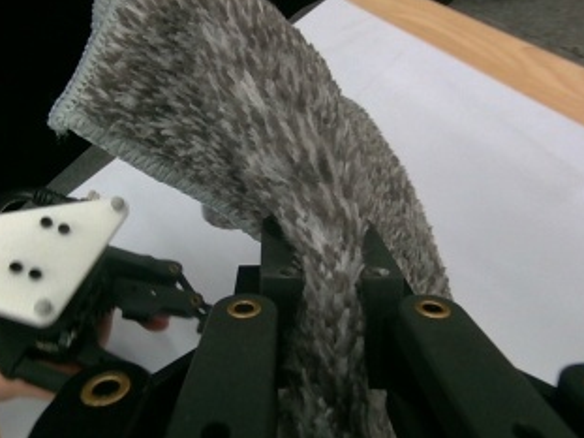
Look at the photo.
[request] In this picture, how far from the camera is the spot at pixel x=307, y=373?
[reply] 7.9 cm
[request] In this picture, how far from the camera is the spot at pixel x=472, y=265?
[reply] 28.6 cm
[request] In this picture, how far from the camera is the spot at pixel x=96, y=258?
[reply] 16.5 cm
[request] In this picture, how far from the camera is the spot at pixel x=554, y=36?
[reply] 117.2 cm
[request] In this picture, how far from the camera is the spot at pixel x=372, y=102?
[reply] 37.5 cm
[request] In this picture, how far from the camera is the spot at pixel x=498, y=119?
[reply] 33.3 cm
